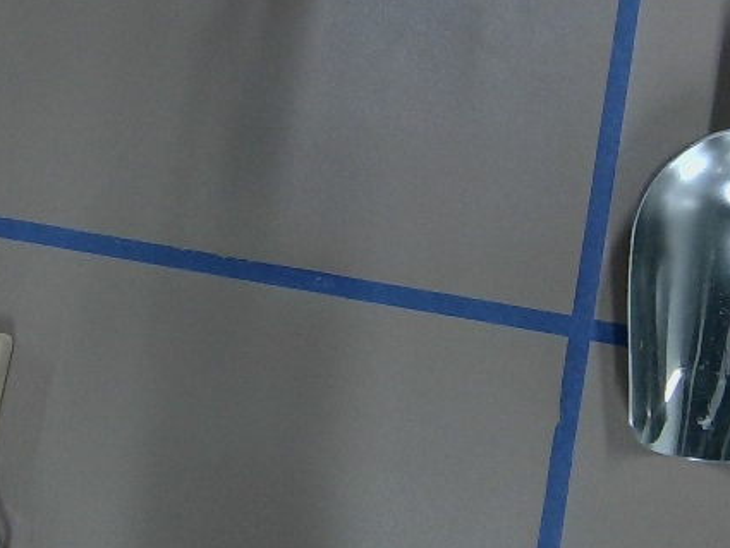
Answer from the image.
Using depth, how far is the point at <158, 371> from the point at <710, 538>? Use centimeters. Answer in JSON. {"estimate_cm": 26}
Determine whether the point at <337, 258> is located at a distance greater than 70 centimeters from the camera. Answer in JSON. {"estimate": false}
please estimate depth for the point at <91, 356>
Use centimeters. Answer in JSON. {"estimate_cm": 37}
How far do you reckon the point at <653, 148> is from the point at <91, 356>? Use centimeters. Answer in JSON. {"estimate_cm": 28}
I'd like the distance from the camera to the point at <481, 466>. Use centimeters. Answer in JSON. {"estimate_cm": 37}
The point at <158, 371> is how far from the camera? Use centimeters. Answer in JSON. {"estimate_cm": 37}
